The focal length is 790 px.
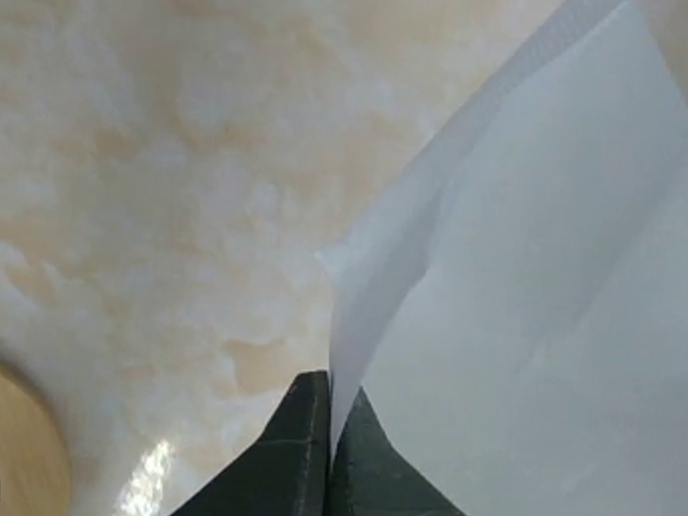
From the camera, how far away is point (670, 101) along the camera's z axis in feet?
1.320

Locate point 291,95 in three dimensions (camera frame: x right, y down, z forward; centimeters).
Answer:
(-2.5, -7.6, 37.5)

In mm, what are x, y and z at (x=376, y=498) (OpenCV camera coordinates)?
(4, 27, 87)

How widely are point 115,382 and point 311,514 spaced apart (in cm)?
30.4

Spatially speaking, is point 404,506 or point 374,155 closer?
point 404,506

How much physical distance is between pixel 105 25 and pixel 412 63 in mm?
144

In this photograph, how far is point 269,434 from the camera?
0.112 metres

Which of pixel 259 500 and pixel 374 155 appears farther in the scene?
pixel 374 155

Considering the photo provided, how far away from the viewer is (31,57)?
0.352m

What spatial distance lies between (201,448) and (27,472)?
81 millimetres

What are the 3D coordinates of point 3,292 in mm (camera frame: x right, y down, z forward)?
(-157, 16, 355)

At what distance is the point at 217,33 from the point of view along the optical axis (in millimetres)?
367

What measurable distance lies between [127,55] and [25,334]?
0.449 feet

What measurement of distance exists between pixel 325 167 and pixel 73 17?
0.437 ft

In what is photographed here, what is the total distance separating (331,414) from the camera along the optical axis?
121mm

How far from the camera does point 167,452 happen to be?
373 millimetres

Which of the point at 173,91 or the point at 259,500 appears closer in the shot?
the point at 259,500

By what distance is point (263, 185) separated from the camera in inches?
14.74

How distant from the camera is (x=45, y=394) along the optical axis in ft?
1.184

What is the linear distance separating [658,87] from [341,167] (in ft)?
0.542

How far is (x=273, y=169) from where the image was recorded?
1.231 ft
